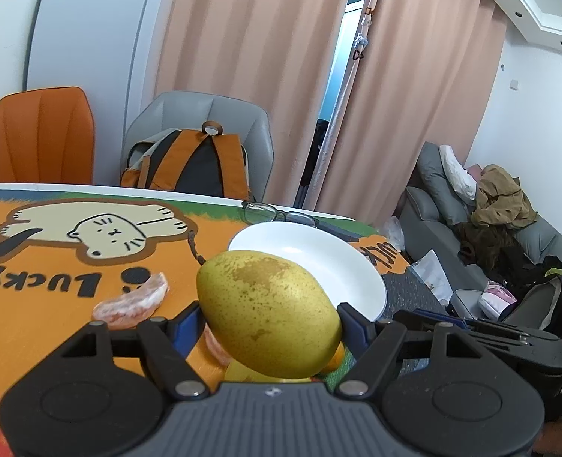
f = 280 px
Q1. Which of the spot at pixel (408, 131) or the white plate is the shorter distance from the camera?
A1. The white plate.

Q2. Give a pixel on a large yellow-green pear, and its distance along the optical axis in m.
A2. (267, 313), 0.112 meters

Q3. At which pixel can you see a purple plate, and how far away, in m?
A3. Not in this picture.

